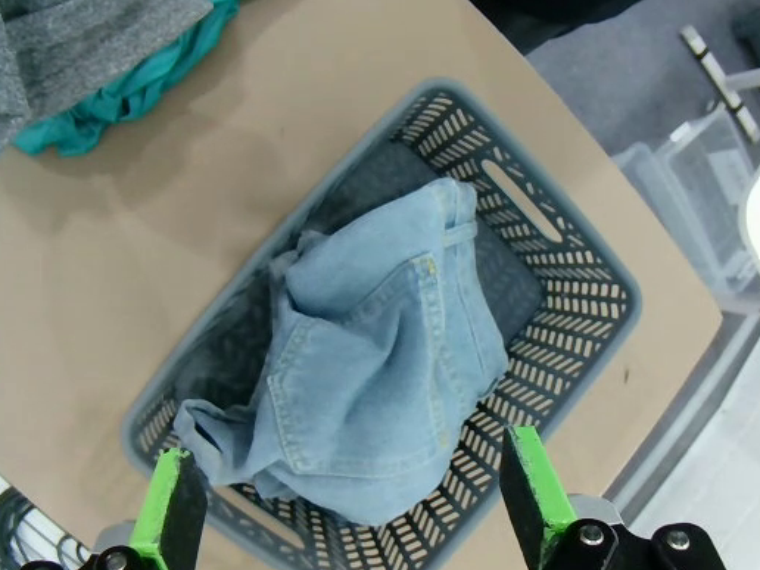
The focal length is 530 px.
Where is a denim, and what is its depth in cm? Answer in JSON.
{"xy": [388, 346], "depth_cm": 30.8}
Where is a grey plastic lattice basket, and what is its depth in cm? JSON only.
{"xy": [368, 567], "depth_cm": 36.7}
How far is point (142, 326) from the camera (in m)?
0.369
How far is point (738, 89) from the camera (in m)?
1.533
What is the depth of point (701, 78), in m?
1.545
